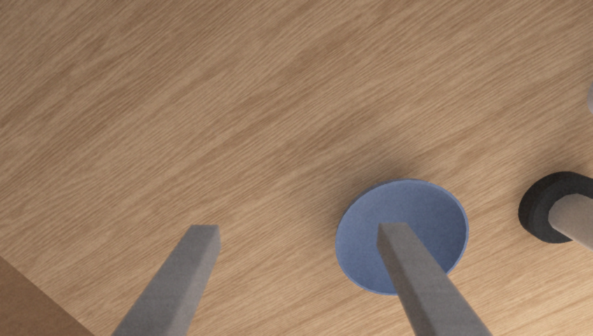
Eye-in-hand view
Which sits closer to the camera, the surface at (474, 70) or the surface at (146, 263), in this frame?
the surface at (474, 70)
In this picture, how far from the camera is the surface at (240, 19)? Measure in centimeters. A rough figure will do.
28 centimeters
What distance separates the bowl located at (399, 205) from the surface at (586, 115)? Measure in centimeters. A rough figure will do.
23 centimeters
Can you tell if the surface at (262, 33) is closer to the camera than the bowl located at (399, 205)?
yes
The surface at (252, 143) and the surface at (146, 263): distance? Measure in centimeters. A rough figure will do.
22 centimeters
What's the distance between the surface at (262, 33) and the surface at (474, 70)? Measure in centimeters. A rough figure will do.
23 centimeters
